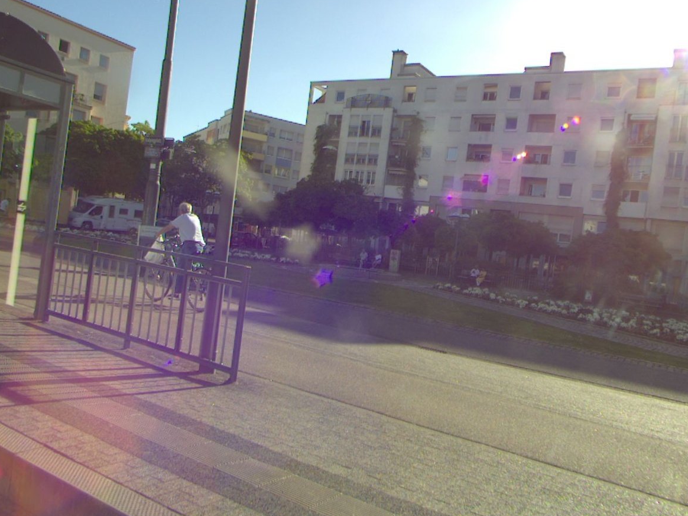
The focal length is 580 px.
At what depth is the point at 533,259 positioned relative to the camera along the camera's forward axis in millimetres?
53702

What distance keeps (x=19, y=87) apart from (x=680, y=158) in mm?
53587

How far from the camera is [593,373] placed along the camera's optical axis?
9.10m

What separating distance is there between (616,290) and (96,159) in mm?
38920

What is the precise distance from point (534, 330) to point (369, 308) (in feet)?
12.4

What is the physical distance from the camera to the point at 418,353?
8.89 metres

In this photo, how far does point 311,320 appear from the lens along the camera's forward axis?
38.0ft

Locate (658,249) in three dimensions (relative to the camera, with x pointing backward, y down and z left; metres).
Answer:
(-40.47, -0.57, -22.37)

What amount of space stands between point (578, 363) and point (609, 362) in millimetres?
821

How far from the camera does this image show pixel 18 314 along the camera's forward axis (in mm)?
6746

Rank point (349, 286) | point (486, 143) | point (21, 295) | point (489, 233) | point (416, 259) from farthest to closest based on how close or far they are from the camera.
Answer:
point (486, 143), point (416, 259), point (489, 233), point (349, 286), point (21, 295)

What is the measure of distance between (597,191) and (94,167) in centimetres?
4113

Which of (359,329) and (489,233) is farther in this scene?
(489,233)

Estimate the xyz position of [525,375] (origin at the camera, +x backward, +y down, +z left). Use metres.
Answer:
(-8.24, 1.62, -2.59)

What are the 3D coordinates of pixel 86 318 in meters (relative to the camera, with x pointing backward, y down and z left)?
(-7.14, 0.70, 3.07)

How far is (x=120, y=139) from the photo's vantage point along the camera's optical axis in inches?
1929

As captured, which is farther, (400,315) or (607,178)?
(607,178)

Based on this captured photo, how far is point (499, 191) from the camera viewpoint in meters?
53.6

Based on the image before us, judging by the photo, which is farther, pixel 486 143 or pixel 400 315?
pixel 486 143

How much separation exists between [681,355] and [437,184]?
45.7 m

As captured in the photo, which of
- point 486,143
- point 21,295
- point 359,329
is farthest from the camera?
point 486,143

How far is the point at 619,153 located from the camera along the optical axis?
155 ft

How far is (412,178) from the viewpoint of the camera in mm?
58102
